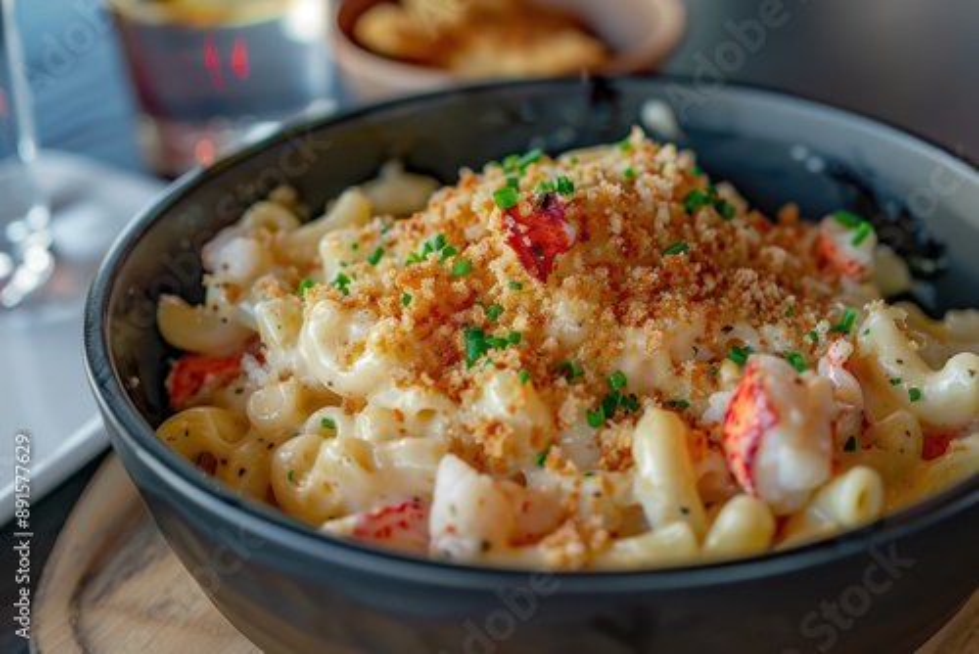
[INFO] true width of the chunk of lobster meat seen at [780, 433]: 0.021 m
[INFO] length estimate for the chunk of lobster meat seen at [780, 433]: 0.030 m
